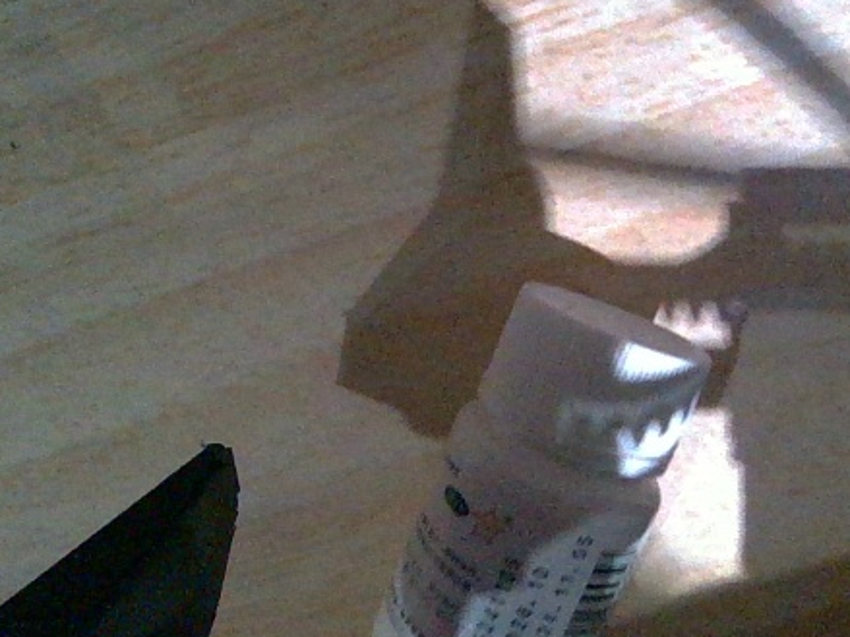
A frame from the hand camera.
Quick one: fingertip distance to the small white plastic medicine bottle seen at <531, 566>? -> The small white plastic medicine bottle seen at <531, 566> is 0.5 in away.
